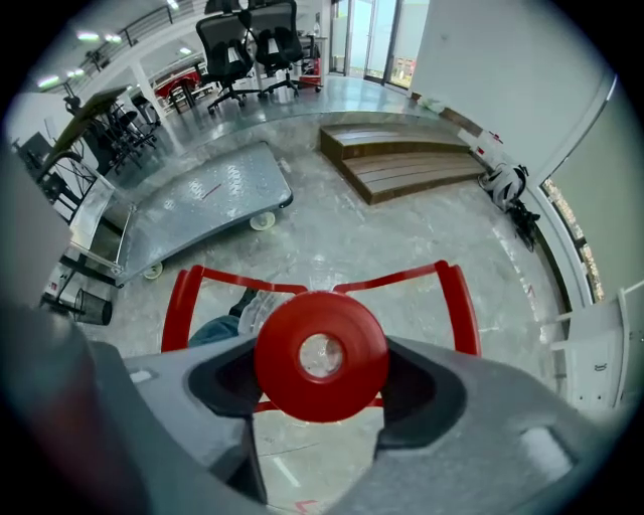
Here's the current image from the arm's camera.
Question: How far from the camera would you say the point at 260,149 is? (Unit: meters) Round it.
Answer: 0.77

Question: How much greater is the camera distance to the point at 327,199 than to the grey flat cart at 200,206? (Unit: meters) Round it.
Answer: 0.27

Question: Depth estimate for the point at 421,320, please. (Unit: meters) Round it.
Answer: 0.59

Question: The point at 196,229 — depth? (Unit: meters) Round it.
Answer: 0.53

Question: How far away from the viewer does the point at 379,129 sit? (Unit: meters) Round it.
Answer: 0.92

